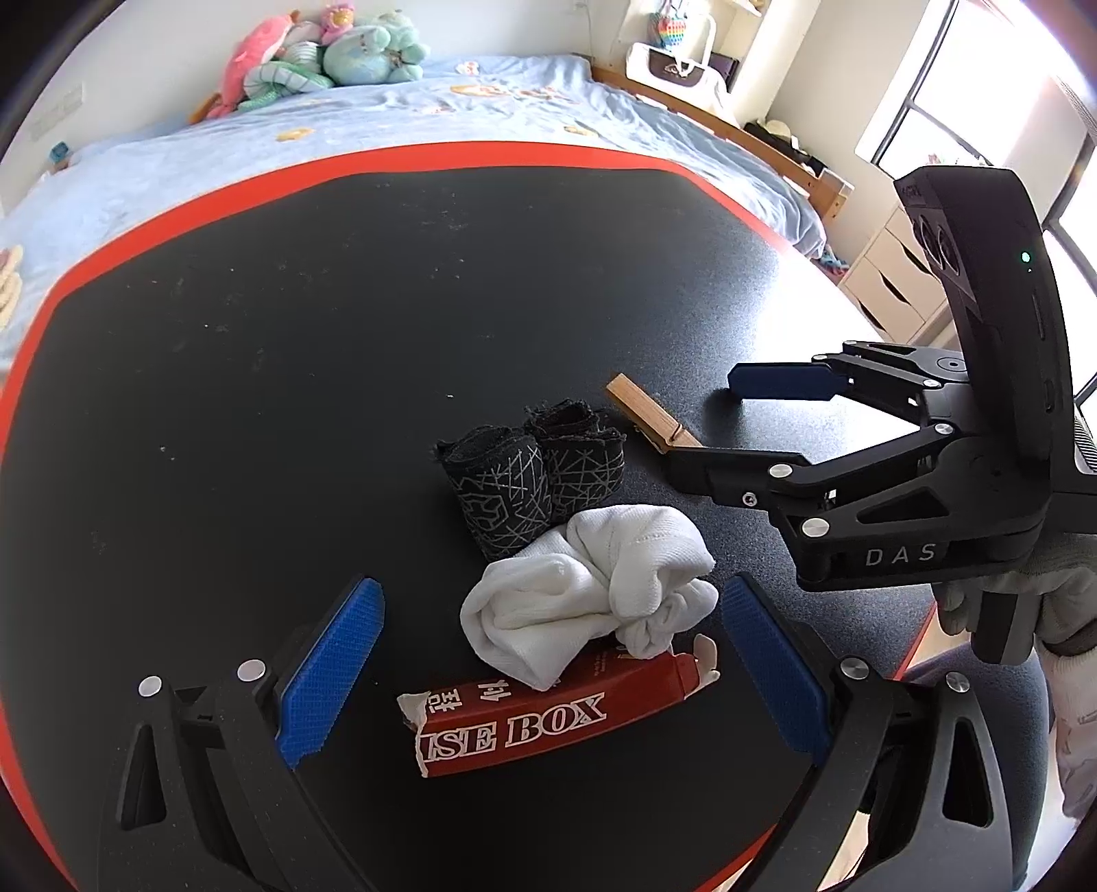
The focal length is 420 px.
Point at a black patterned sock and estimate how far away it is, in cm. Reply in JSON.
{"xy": [497, 468], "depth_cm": 10.5}
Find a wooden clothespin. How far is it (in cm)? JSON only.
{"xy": [645, 413], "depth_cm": 16.6}
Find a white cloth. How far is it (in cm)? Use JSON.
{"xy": [622, 568], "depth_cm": 9.6}
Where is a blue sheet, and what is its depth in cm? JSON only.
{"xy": [417, 116], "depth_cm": 53.2}
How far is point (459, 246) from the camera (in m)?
0.21
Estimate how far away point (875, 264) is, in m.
1.02
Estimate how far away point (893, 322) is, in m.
1.04
